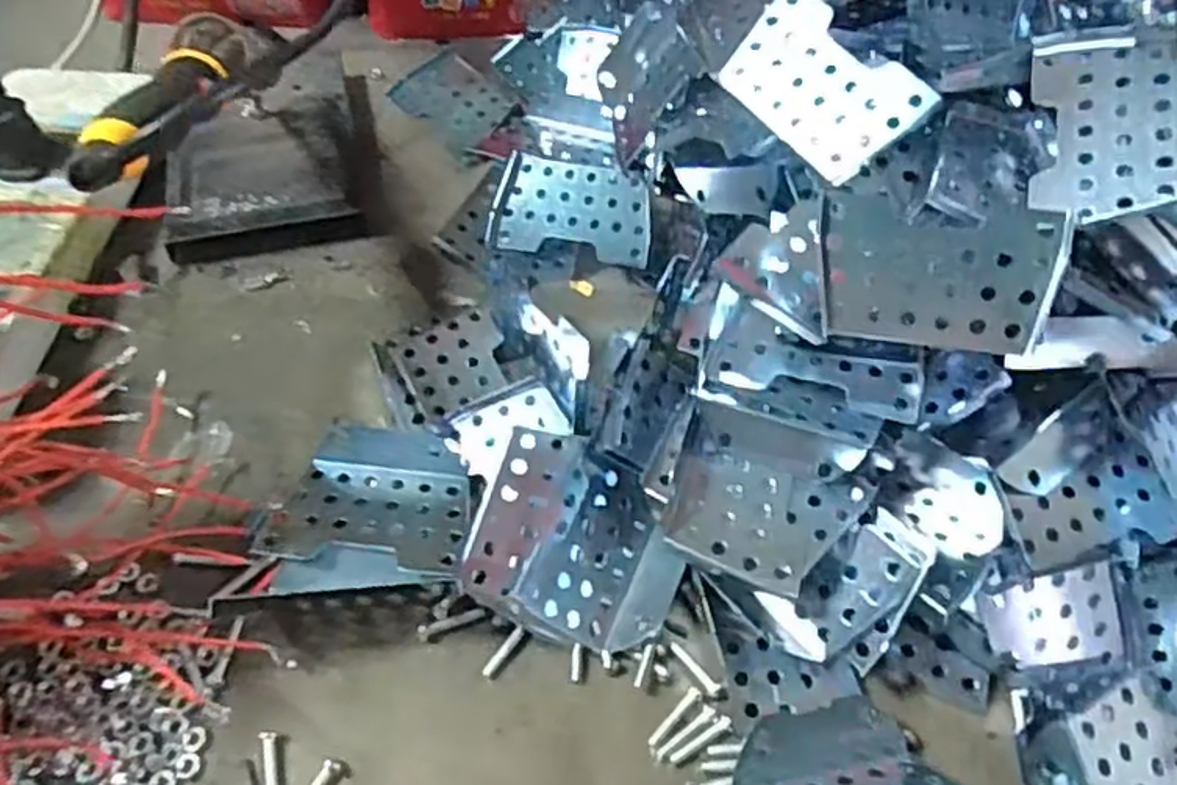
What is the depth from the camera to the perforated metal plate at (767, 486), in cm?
30.5
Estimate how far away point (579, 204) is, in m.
0.41
